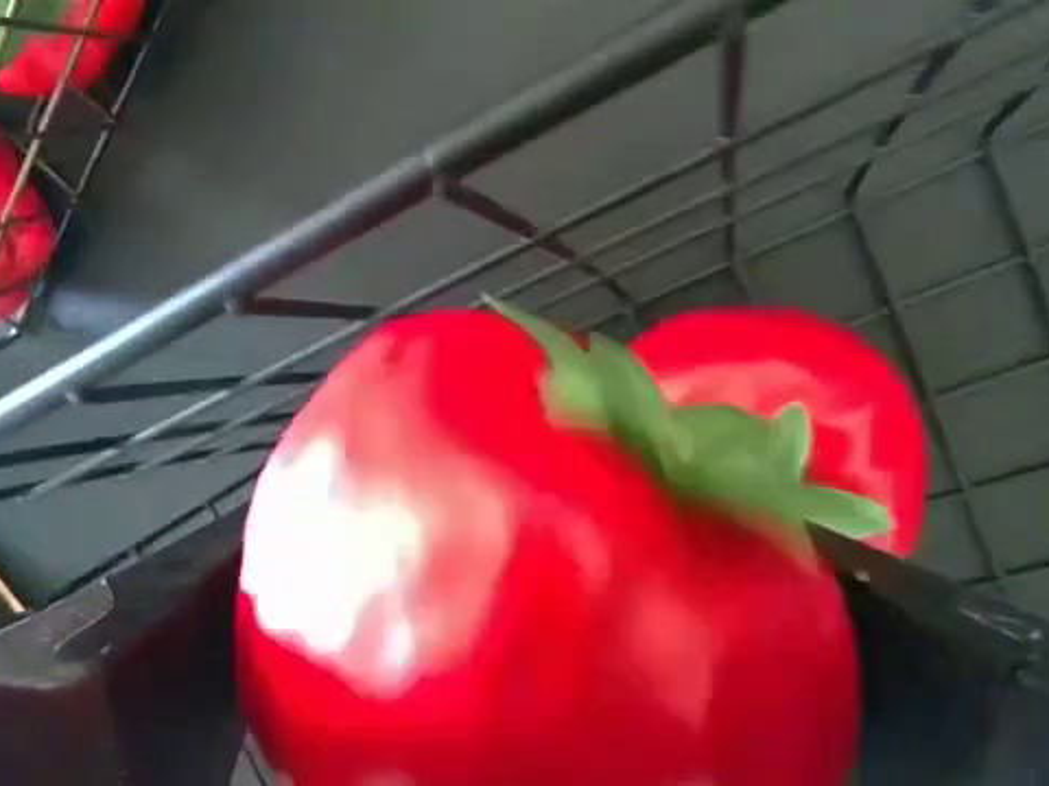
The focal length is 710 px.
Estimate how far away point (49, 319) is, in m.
0.250
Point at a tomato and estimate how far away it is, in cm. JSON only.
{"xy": [527, 621], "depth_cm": 6.1}
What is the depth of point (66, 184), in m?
0.232
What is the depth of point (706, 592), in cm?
6.3
